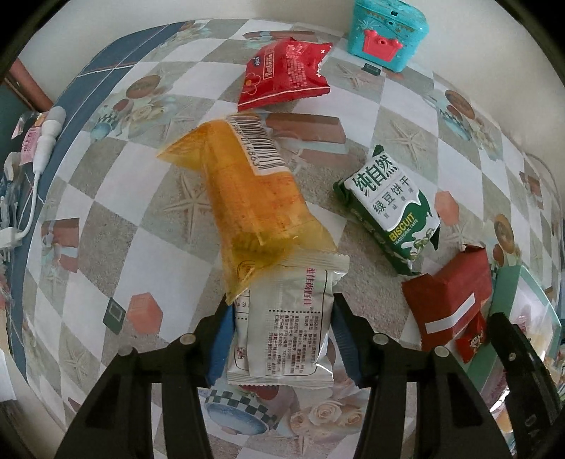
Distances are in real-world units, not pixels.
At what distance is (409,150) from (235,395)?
8.84 inches

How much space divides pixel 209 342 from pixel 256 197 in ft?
0.205

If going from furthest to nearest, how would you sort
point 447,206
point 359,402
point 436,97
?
point 436,97
point 447,206
point 359,402

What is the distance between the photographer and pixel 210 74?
6.26 inches

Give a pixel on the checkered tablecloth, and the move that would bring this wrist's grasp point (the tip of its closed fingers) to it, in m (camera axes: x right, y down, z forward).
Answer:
[106, 226], offset (-0.139, -0.048, 0.000)

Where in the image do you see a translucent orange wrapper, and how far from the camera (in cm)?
(247, 198), 8.9 cm

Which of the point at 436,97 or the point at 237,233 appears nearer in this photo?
the point at 237,233

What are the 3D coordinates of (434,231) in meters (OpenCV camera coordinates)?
(0.092, -0.007, 0.108)

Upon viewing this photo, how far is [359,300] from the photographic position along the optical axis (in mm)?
126

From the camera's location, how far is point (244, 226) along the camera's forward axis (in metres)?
0.088

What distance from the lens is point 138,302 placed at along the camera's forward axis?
0.122 m

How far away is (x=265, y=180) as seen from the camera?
9.3 centimetres

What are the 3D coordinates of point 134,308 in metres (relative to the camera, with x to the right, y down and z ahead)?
(-0.103, 0.045, 0.121)

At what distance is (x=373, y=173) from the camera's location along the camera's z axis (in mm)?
114

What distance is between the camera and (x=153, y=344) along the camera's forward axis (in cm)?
11.7

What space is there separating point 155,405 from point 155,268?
108mm

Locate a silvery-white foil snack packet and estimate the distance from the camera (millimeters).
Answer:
(283, 325), 103 millimeters

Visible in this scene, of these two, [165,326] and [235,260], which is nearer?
[235,260]

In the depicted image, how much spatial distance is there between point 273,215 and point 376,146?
9.8 centimetres

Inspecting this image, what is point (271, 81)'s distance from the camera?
12.4 cm
